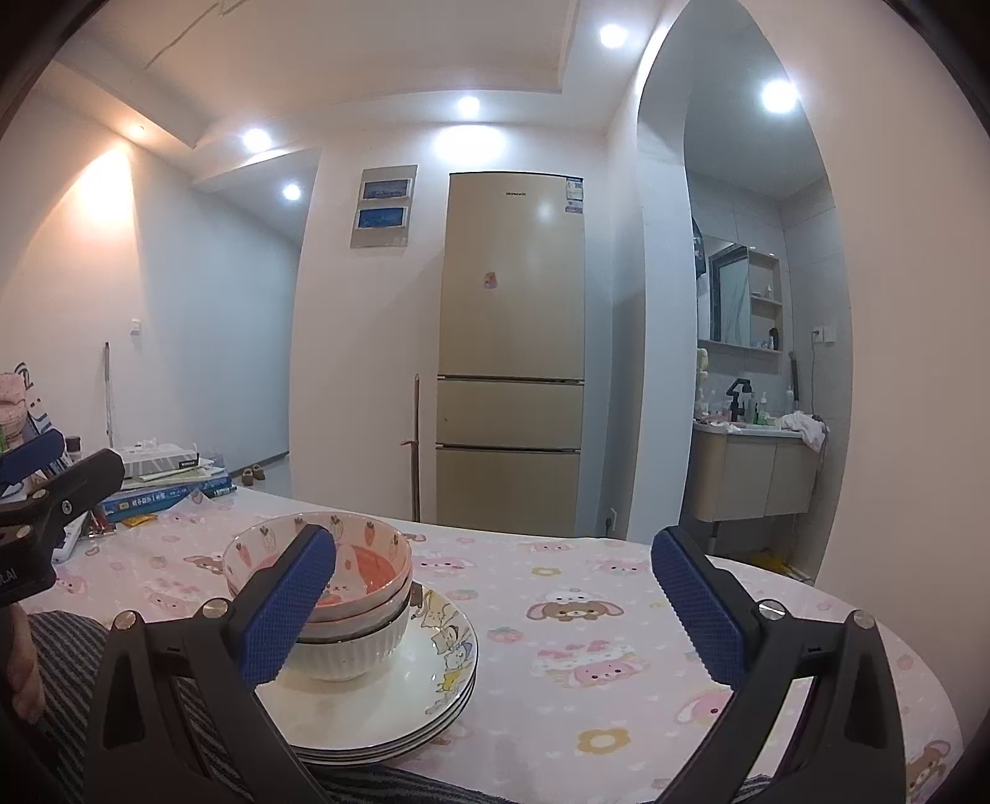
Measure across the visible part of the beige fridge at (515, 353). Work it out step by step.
Physical size ≈ 51.3 cm
Edge pixels: (439, 351), (583, 355)
Size in the image = √((583 − 439)² + (355 − 351)²) = 144 px
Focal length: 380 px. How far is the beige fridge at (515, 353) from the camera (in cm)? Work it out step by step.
Distance = focal length × physical size ÷ size in the image = 380 × 51.3 ÷ 144 = 135.4 cm
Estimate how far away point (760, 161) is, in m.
1.40
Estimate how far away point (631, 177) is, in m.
1.41
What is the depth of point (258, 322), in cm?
306.9
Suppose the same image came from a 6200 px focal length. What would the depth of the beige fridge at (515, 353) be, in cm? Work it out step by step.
Distance = focal length × physical size ÷ size in the image = 6200 × 51.3 ÷ 144 = 2208.8 cm
